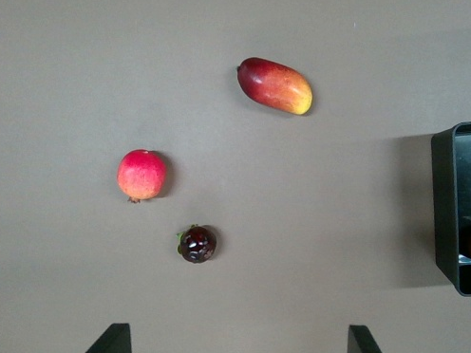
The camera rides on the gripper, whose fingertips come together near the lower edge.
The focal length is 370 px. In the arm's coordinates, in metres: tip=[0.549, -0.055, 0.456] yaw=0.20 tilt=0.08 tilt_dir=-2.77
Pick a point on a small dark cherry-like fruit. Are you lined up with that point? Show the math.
Small dark cherry-like fruit: at (197, 241)
Where the gripper would land: (278, 214)
Error right in the image ≈ -0.130 m
Error up in the image ≈ -0.037 m
Image right, in the arm's axes = (cos(yaw), sin(yaw)) = (cos(0.20), sin(0.20)) = (0.980, 0.199)
Image up, in the arm's axes = (-sin(yaw), cos(yaw)) = (-0.199, 0.980)
Move = error right * image right + error up * image up = -0.130 * (0.980, 0.199) + (-0.037) * (-0.199, 0.980) = (-0.120, -0.062) m
Target = tip + move = (0.549, -0.055) + (-0.120, -0.062) = (0.429, -0.117) m
Length of the move = sqrt((-0.120)^2 + (-0.062)^2) = 0.135 m
Lined up (within 0.02 m)? 0.135 >= 0.02, so no
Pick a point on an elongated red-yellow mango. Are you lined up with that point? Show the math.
Elongated red-yellow mango: at (271, 83)
Where the gripper would land: (278, 214)
Error right in the image ≈ -0.007 m
Error up in the image ≈ 0.201 m
Image right, in the arm's axes = (cos(yaw), sin(yaw)) = (cos(0.20), sin(0.20)) = (0.980, 0.199)
Image up, in the arm's axes = (-sin(yaw), cos(yaw)) = (-0.199, 0.980)
Move = error right * image right + error up * image up = -0.007 * (0.980, 0.199) + 0.201 * (-0.199, 0.980) = (-0.047, 0.196) m
Target = tip + move = (0.549, -0.055) + (-0.047, 0.196) = (0.502, 0.141) m
Length of the move = sqrt((-0.047)^2 + 0.196^2) = 0.202 m
Lined up (within 0.02 m)? 0.202 >= 0.02, so no
